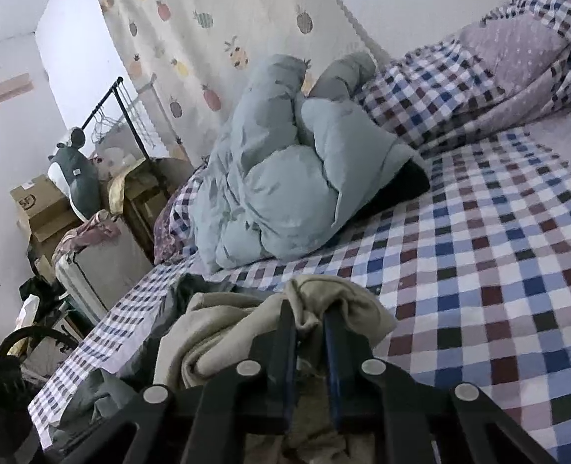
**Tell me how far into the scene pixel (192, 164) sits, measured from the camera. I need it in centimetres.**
Approx. 157.5 cm.

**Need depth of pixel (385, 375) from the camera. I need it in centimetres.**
Approx. 7.1 cm.

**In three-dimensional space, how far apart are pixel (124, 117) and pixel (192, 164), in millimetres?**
Approx. 527 mm.

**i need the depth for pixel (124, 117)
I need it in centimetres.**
Approx. 150.0 cm.

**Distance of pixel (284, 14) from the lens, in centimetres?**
Approx. 101.6 cm.

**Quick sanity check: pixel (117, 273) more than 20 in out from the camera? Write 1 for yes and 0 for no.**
1

